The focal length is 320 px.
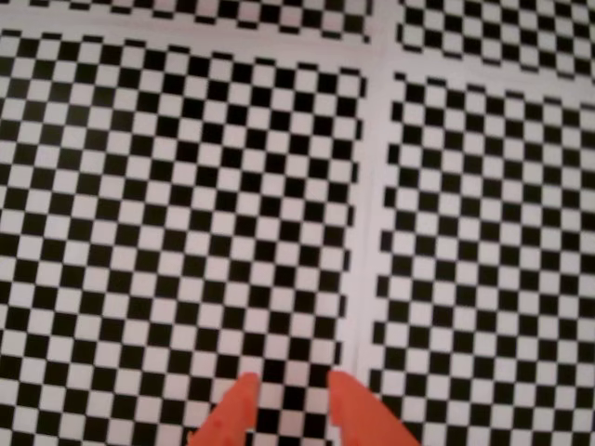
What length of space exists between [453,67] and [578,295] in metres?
0.088

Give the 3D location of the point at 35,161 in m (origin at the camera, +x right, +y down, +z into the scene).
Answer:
(-0.081, -0.021, 0.100)

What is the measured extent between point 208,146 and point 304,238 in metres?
0.042

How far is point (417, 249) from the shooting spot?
10.5 cm

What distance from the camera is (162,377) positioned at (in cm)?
9.8

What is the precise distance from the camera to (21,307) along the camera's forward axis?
9.7cm

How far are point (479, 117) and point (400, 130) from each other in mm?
28

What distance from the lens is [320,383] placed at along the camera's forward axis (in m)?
0.101

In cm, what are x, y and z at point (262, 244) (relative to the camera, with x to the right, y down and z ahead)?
(-1.1, 0.5, 10.2)

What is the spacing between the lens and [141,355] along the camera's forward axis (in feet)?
0.321

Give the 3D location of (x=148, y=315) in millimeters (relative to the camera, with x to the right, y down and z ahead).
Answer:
(-45, 26, 99)

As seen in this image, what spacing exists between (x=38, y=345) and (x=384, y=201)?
115 mm

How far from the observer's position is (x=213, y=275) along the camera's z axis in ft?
0.330

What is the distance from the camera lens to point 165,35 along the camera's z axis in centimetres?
10.5

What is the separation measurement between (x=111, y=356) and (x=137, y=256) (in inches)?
1.20

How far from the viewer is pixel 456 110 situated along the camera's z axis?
109 millimetres

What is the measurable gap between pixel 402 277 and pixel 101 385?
9.8cm

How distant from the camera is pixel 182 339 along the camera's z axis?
99 millimetres
